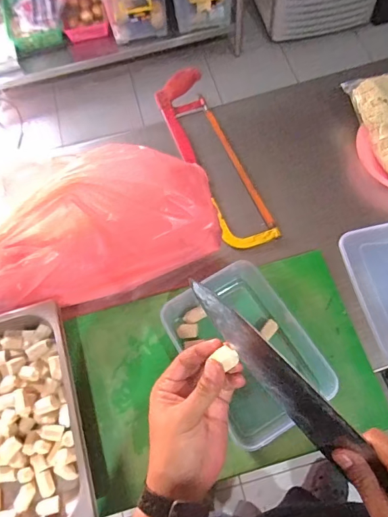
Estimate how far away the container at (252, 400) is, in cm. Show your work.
Edge pixels: (202, 281), (293, 426)
True size ≈ 26.3 cm
Apparent size = √((293 - 202)² + (426 - 281)²) = 171 px
Focal length ≈ 410 px
Distance = focal length · true size / apparent size = 410 · 26.3 / 171 = 63.1 cm
